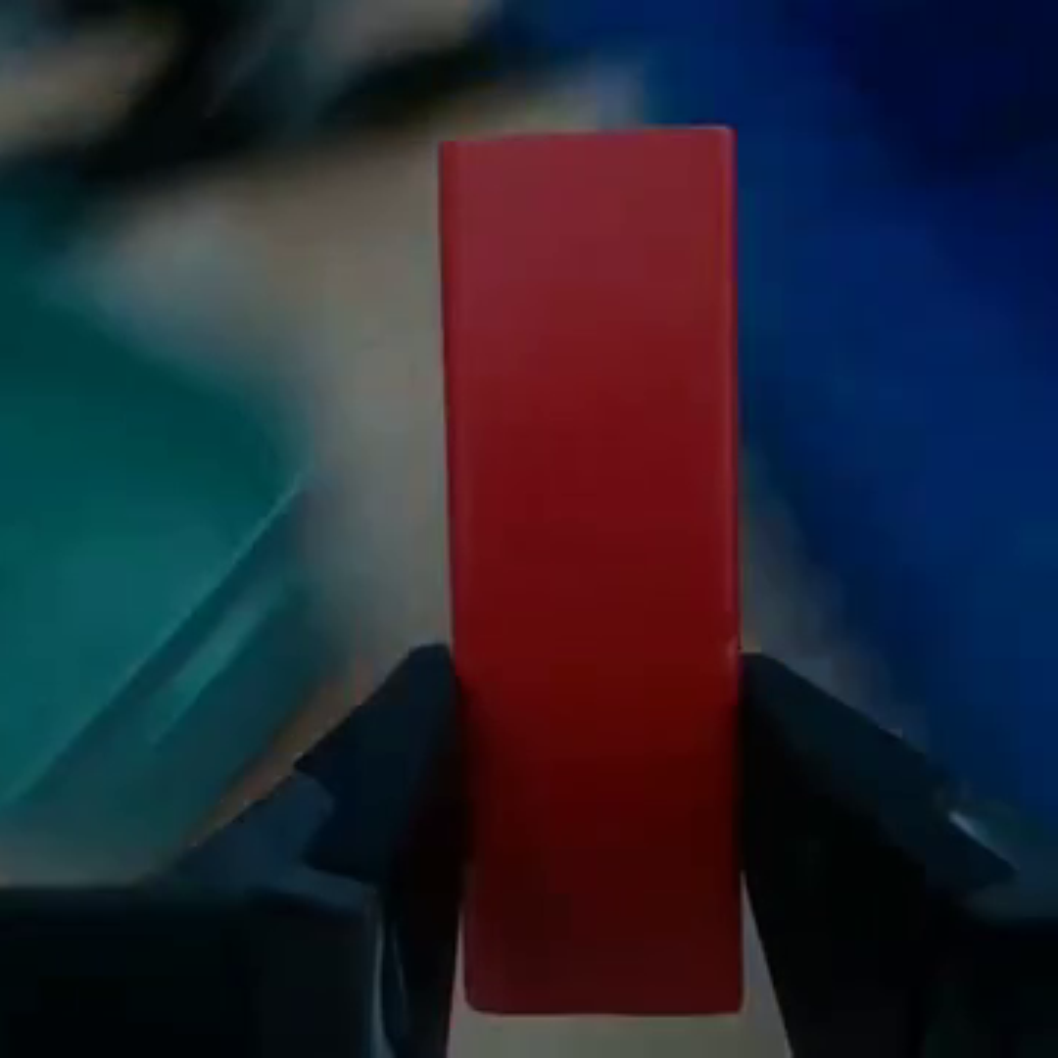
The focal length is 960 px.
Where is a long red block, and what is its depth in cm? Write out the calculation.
Location: (592, 377)
Edges: (454, 576), (736, 570)
Size in pixels = sqrt((736 - 454)^2 + (576 - 570)^2) = 282 px
Actual size ≈ 2.7 cm
Distance from the camera = focal length * actual size / size in pixels = 960 * 2.7 / 282 = 9.2 cm
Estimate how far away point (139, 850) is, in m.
0.318
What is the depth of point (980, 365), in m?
0.408
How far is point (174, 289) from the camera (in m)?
0.501
